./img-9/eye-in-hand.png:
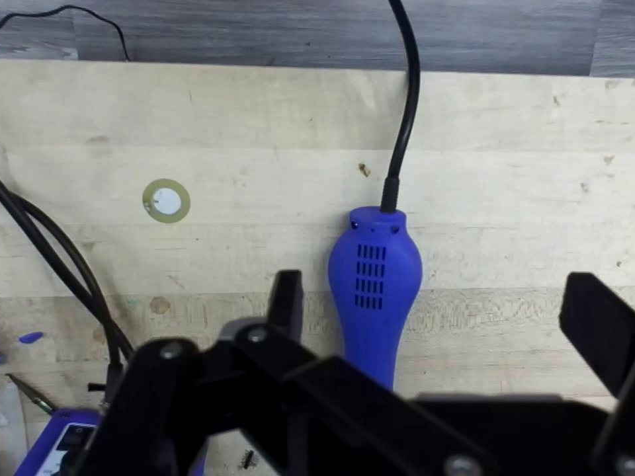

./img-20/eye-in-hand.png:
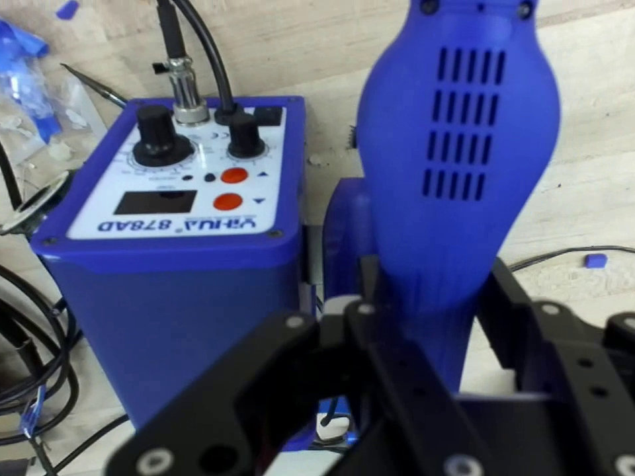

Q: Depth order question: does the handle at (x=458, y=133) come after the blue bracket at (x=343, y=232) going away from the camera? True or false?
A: false
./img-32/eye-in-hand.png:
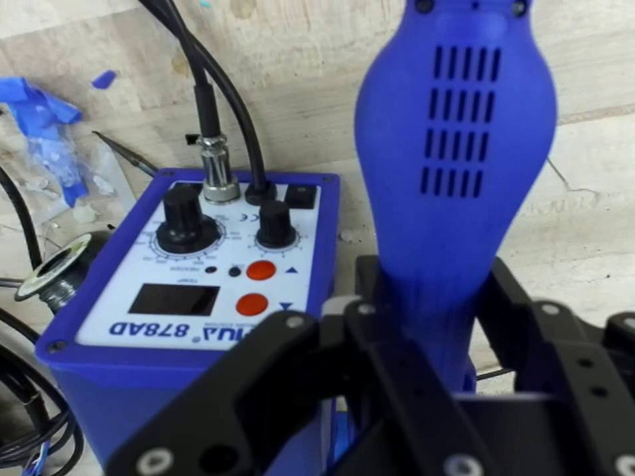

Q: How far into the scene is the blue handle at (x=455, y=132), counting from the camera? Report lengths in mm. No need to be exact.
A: 122mm
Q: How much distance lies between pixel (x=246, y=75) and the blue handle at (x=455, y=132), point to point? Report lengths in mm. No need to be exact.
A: 149mm
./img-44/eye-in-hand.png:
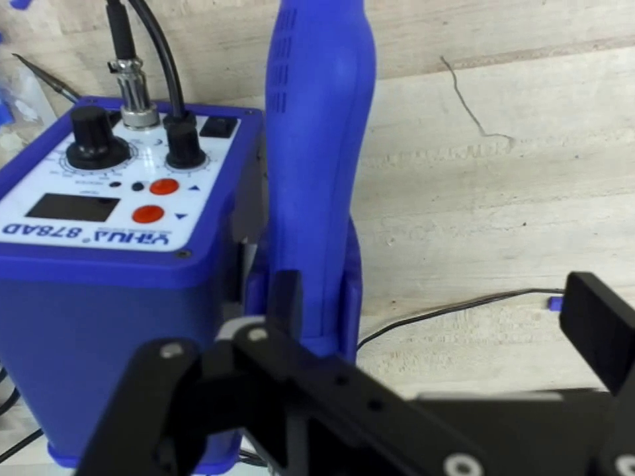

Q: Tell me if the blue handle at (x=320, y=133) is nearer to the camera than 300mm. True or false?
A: true
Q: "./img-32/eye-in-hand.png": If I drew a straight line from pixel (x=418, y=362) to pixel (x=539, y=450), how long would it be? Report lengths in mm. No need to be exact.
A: 26mm
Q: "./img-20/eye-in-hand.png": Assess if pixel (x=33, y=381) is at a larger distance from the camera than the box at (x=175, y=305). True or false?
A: true
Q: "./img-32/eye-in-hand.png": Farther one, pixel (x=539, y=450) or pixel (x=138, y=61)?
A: pixel (x=138, y=61)
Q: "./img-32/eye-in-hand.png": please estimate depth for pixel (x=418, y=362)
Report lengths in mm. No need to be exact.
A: 96mm
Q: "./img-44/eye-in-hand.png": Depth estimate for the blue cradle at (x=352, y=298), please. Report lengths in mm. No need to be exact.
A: 201mm
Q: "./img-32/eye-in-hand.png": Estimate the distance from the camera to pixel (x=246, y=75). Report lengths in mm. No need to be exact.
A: 243mm
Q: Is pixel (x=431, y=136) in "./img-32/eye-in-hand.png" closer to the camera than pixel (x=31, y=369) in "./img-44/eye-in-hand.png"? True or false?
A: true
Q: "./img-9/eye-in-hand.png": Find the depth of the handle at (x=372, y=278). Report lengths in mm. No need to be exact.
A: 273mm
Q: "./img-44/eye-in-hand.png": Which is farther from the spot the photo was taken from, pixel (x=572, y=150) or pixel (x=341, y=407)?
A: pixel (x=572, y=150)
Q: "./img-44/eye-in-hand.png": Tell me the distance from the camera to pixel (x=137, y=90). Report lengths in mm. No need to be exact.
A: 243mm
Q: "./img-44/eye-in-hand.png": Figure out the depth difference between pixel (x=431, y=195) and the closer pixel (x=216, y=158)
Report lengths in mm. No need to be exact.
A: 71mm
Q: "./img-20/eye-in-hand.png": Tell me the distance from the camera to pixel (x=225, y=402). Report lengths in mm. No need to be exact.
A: 92mm
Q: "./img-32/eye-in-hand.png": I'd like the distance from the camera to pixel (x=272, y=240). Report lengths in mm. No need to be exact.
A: 213mm
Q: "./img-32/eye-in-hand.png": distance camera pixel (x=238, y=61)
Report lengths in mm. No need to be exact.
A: 239mm
